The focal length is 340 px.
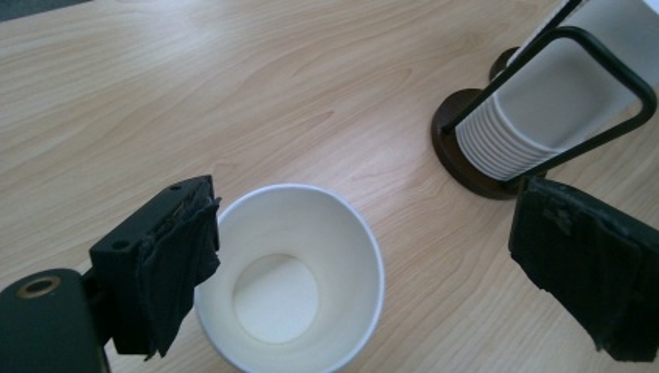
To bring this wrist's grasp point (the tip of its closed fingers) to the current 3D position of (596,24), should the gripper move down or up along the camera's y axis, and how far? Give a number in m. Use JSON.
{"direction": "up", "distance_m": 0.093}

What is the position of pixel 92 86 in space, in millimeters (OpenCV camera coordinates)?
(-173, -73, 244)

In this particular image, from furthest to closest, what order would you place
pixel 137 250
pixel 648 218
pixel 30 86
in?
pixel 648 218 → pixel 30 86 → pixel 137 250

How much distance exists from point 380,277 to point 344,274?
0.039 meters

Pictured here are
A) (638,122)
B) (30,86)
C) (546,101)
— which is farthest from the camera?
(30,86)

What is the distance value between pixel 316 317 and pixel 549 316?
6.85 inches

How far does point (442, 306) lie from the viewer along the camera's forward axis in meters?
0.231

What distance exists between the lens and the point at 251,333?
0.200 meters

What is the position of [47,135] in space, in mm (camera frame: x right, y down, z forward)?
(-188, -34, 223)

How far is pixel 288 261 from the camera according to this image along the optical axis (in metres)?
0.222

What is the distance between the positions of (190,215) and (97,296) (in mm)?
24

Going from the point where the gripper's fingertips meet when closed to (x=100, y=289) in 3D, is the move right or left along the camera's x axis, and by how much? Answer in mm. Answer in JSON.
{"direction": "left", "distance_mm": 52}

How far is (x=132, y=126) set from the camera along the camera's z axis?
23.8cm

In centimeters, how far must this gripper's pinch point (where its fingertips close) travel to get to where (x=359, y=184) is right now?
14.6

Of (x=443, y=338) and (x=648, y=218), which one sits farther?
(x=648, y=218)

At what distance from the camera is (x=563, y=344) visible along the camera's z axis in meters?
0.238

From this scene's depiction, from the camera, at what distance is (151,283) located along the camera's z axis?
0.065m

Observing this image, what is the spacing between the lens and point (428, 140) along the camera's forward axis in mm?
289

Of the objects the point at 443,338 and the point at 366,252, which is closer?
the point at 366,252

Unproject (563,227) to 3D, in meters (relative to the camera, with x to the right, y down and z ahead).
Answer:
(0.052, 0.009, 0.075)

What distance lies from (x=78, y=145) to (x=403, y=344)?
251 millimetres

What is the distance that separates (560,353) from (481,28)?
1.062 feet

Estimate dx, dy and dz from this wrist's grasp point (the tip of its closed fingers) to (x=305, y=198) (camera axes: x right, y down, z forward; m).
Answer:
(-0.021, -0.002, 0.042)

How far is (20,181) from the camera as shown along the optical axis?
20.8 centimetres

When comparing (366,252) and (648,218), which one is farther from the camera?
(648,218)

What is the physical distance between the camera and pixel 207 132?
0.815 ft

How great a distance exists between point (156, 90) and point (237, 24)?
0.098 metres
